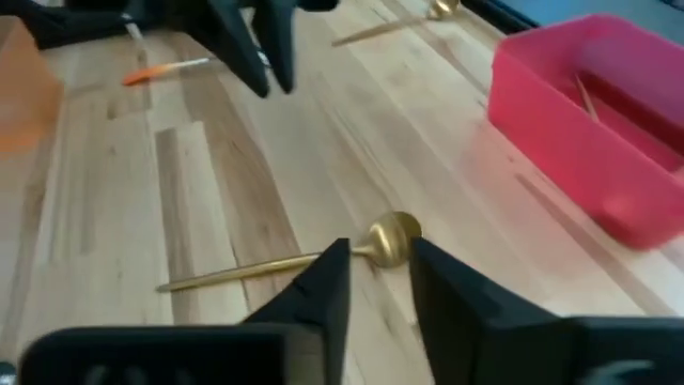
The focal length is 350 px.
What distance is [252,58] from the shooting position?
0.198 metres

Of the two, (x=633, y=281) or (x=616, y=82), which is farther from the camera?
(x=616, y=82)

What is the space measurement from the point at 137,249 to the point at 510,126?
1.011 ft

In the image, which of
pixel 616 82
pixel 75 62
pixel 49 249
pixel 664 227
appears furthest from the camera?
pixel 75 62

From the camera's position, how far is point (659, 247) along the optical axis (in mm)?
235

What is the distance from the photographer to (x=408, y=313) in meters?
0.213

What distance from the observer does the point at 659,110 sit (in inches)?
11.37

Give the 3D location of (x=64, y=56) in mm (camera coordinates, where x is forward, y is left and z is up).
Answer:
(413, 343, 165)

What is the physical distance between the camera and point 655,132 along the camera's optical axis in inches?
11.57

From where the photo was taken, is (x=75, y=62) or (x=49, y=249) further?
(x=75, y=62)

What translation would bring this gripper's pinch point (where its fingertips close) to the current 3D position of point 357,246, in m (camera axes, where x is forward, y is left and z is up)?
(0.132, 0.004, -0.019)

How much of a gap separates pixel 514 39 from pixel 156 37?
1.365 feet

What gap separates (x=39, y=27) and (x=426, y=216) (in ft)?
1.656

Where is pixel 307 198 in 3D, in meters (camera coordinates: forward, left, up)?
(0.270, 0.032, -0.004)

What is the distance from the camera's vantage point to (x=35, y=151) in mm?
310

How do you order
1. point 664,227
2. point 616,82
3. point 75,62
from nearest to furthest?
point 664,227
point 616,82
point 75,62

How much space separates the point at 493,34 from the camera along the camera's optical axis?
1.364 feet

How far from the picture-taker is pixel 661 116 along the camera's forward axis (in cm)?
28.9

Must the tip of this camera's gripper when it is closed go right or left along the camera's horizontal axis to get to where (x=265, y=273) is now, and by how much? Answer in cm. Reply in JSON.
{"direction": "left", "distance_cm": 6.6}

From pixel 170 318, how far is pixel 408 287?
0.496 feet

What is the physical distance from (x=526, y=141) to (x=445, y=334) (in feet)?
0.829

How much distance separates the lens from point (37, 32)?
1.360ft

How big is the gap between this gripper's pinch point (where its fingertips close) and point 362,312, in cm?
11.9

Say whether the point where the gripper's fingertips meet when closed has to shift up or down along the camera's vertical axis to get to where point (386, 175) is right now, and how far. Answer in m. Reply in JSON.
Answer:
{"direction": "up", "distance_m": 0.032}

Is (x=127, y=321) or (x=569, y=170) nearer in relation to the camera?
(x=127, y=321)

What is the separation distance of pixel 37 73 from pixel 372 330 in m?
0.393

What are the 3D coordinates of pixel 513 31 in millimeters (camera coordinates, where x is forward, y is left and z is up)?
(409, -196, 192)
